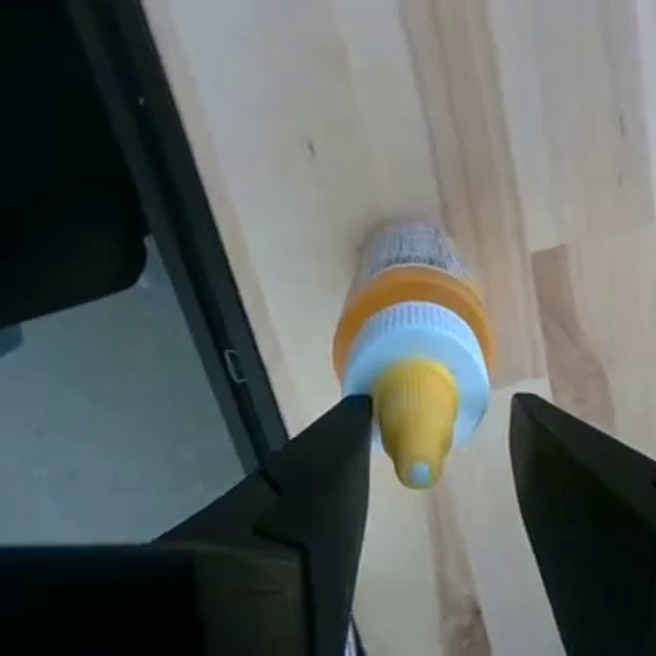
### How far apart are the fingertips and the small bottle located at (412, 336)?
Measured at the fingertips, my distance to the small bottle located at (412, 336) is 1.9 centimeters.

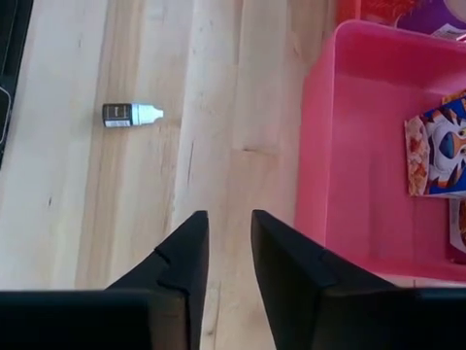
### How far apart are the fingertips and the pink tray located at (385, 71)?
Measured at the fingertips, my distance to the pink tray located at (385, 71) is 26.3 centimeters.

